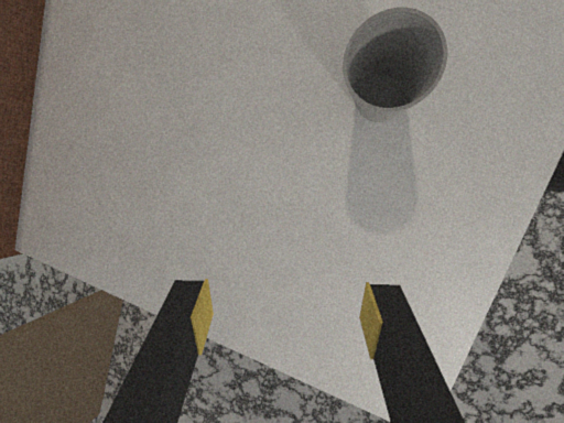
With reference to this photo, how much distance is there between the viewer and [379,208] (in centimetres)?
34.9

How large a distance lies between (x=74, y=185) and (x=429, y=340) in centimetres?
55.7

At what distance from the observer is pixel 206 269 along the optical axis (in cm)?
41.6

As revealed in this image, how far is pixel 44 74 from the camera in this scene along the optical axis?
0.445 m

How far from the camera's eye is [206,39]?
376 mm

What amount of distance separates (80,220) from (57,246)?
6.9 centimetres

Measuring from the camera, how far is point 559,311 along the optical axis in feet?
3.472

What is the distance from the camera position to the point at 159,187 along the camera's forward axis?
1.376 ft

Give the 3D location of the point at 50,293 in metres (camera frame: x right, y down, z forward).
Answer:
(-1.339, 0.474, 1.662)

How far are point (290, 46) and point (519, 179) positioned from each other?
30.0 cm

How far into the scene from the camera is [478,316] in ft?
1.101

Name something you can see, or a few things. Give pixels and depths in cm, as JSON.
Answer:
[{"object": "cup", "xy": [393, 62], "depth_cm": 29.5}]

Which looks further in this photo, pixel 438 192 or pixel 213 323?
pixel 213 323

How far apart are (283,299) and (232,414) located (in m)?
1.419

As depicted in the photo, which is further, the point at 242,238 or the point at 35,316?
the point at 35,316

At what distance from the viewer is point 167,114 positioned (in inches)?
15.84

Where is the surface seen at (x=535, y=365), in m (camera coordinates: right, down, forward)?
(0.968, 0.586, 1.097)

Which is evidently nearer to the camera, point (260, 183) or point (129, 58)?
point (260, 183)
